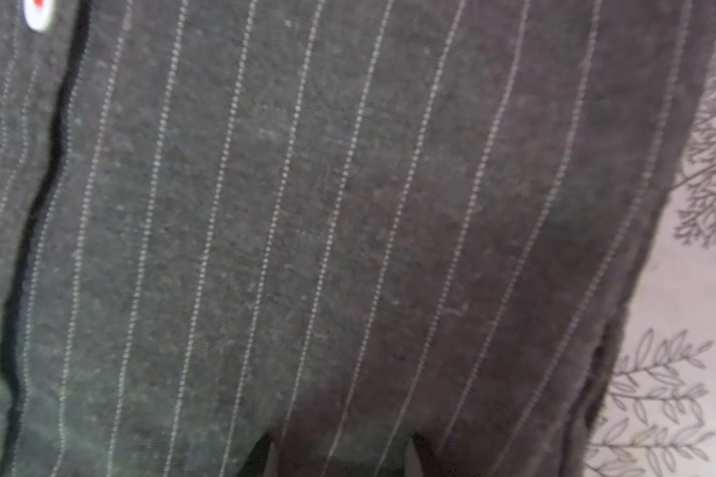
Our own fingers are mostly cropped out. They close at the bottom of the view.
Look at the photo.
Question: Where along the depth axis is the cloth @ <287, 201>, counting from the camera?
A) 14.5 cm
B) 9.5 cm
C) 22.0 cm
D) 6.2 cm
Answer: B

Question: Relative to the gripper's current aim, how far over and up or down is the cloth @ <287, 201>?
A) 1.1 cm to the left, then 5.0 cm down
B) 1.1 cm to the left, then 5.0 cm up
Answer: B

